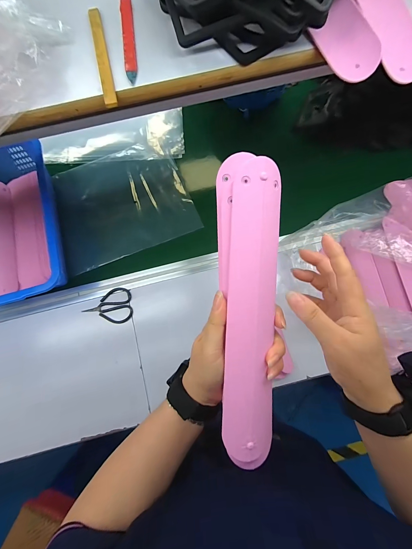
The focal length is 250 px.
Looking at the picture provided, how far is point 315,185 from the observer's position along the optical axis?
795 millimetres

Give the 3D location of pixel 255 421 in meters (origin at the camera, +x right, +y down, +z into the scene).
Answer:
(0.052, 0.154, 0.264)

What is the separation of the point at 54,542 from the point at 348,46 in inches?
24.03

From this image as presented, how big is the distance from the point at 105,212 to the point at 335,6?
58.6 centimetres

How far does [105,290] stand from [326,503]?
553 mm

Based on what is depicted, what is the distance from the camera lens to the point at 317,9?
0.813 feet

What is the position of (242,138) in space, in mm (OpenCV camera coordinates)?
(113, -415, 774)

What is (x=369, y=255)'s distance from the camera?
58.8 cm

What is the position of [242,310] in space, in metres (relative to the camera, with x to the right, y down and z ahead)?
(0.037, 0.036, 0.252)

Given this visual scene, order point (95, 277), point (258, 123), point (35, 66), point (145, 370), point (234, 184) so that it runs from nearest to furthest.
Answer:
point (234, 184), point (35, 66), point (145, 370), point (95, 277), point (258, 123)

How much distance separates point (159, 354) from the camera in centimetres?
58.8

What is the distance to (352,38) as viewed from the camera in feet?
0.947

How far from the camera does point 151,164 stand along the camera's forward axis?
688mm

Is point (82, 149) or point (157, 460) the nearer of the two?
point (157, 460)

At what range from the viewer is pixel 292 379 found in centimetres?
54.2

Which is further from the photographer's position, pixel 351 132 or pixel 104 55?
pixel 351 132

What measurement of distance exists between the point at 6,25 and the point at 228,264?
0.343 meters

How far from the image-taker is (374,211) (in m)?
0.650

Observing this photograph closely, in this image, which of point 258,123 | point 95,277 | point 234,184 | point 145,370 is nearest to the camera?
point 234,184

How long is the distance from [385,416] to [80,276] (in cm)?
63.8

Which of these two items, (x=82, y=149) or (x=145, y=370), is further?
(x=82, y=149)

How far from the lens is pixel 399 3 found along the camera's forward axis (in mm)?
294

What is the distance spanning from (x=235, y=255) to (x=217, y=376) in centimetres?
12.5
